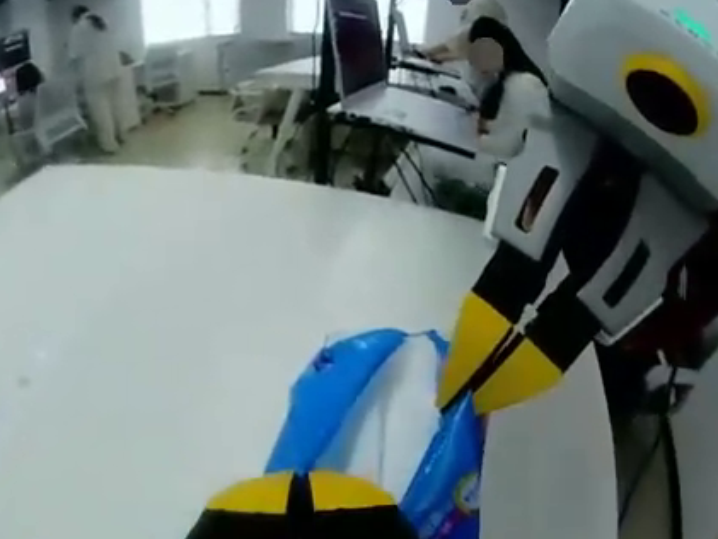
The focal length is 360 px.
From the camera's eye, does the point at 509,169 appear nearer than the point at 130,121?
Yes

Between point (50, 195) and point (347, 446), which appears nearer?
point (347, 446)

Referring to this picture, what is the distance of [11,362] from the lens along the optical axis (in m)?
0.24

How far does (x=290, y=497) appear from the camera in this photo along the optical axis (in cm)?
8.2

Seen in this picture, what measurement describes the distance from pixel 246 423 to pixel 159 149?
3.14 metres

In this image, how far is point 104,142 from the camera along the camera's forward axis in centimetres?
253.3

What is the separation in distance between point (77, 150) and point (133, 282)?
315.2 centimetres

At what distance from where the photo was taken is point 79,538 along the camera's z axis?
0.14 m

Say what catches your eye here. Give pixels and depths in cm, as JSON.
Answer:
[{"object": "pack", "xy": [382, 417], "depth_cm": 13.3}]

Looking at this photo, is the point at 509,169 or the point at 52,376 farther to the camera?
the point at 52,376

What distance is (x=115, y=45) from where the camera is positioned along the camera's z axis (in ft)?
7.30

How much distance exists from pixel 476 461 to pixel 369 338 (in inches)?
2.76

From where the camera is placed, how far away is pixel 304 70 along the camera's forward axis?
1832 mm

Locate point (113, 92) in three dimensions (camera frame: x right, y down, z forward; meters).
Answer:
(-2.215, -1.789, 2.547)

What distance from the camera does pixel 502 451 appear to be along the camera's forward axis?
0.867 ft

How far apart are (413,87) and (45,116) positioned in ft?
8.21

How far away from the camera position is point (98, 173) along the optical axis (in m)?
0.60

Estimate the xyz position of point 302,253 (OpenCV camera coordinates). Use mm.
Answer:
(-68, -20, 435)
